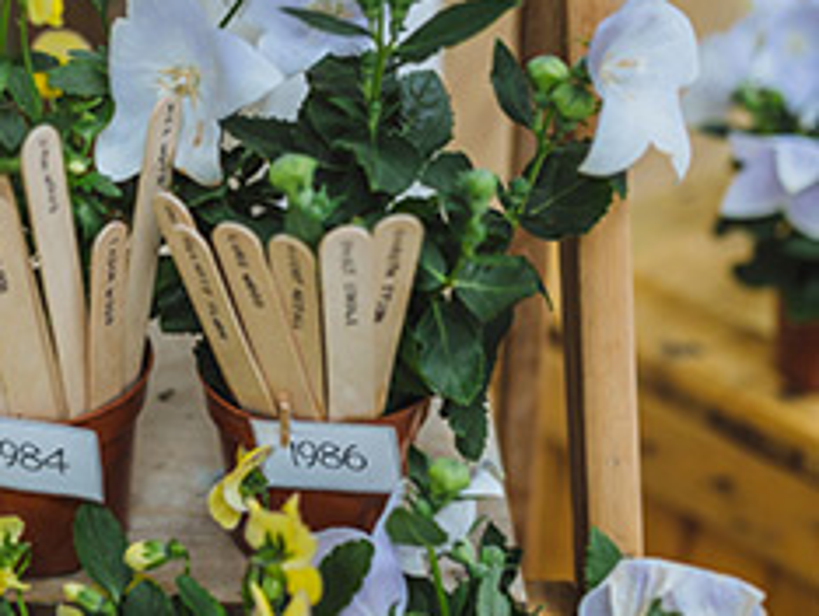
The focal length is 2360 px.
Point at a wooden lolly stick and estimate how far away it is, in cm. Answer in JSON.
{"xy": [57, 260], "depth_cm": 91.6}
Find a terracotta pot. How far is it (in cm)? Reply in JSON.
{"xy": [40, 505], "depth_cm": 97.2}
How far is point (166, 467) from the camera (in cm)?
106.4
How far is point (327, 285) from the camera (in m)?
0.89
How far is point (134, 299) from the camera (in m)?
0.95
